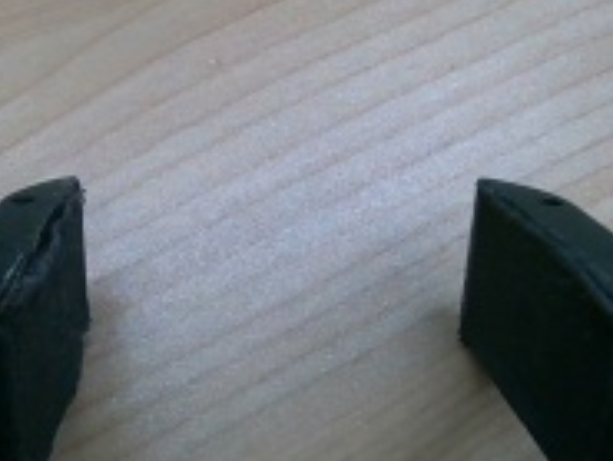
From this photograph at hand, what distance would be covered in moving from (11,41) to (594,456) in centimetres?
11.4

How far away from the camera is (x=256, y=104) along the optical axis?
0.418 ft

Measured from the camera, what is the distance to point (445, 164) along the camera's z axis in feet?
0.413

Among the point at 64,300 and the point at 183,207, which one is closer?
the point at 64,300

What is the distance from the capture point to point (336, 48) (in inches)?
5.33

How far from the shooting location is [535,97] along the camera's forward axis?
13.5 centimetres

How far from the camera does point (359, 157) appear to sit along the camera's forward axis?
0.125 meters

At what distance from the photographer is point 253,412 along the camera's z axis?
0.102m

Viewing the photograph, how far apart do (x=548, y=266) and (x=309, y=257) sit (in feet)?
0.154

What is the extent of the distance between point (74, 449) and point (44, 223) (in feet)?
0.124

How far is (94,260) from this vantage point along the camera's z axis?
11.0 centimetres

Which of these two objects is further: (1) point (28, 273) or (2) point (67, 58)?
(2) point (67, 58)

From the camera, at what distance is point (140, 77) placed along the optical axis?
0.127 metres

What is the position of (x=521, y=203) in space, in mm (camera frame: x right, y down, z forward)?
(23, -3, 82)

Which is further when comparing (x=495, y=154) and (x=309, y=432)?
(x=495, y=154)

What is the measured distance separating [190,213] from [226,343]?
2.2cm

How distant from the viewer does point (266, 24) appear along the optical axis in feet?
0.447

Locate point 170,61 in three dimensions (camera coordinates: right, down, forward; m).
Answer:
(-0.025, -0.031, 0.130)

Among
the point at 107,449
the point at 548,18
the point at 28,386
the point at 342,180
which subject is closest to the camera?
the point at 28,386

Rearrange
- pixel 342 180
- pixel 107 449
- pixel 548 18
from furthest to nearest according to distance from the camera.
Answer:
pixel 548 18
pixel 342 180
pixel 107 449

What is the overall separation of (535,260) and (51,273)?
49 millimetres

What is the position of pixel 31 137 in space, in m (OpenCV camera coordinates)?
(-0.048, -0.016, 0.118)

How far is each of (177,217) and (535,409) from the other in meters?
0.061
